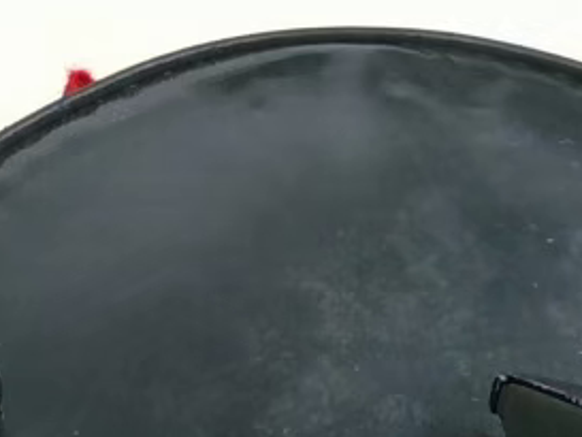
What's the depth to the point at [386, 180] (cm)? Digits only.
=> 15.7
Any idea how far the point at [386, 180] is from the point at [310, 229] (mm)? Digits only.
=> 21
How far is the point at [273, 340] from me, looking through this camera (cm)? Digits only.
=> 12.3
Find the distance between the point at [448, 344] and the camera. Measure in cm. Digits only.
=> 12.9
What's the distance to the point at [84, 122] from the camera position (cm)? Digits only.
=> 15.7
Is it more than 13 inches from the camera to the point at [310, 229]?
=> no
